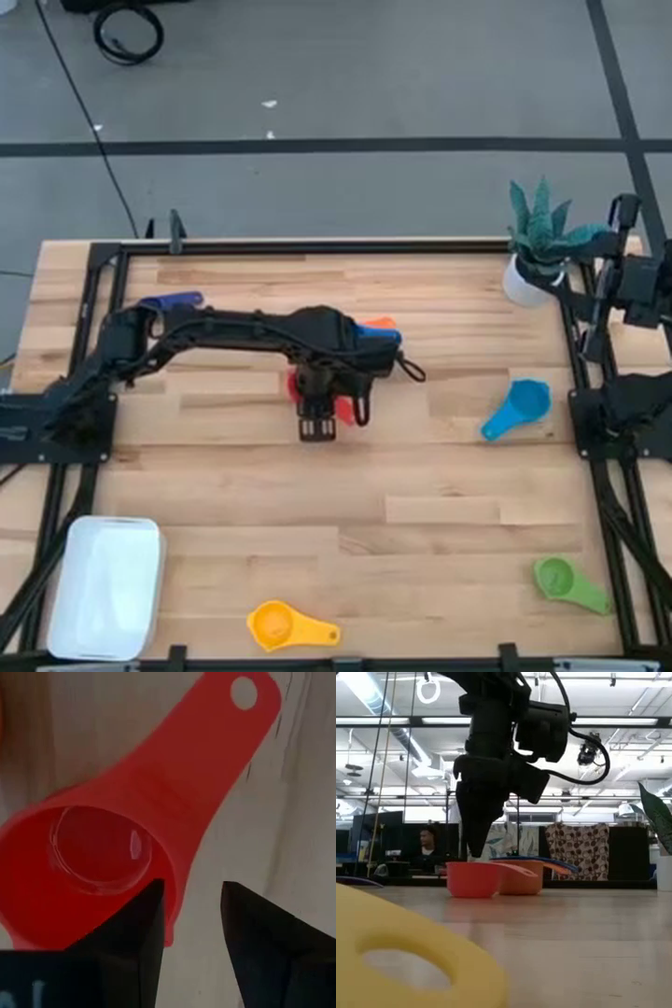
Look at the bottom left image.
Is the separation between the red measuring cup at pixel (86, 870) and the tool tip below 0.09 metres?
Yes
